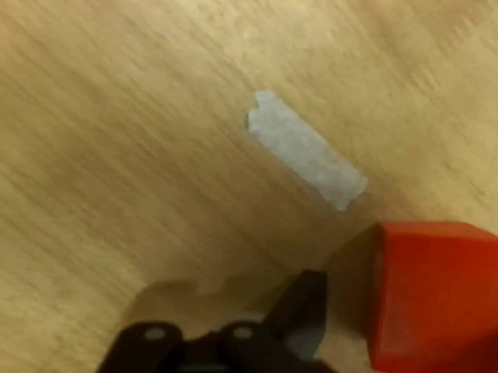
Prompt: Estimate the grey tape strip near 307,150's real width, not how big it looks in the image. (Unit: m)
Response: approximately 0.014 m

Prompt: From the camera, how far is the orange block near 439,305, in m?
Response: approximately 0.140 m

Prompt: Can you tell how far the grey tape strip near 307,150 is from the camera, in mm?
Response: approximately 153 mm

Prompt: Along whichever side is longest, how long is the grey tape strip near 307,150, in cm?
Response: approximately 4.0 cm

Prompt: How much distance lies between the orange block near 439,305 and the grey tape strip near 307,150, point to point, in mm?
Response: approximately 58 mm

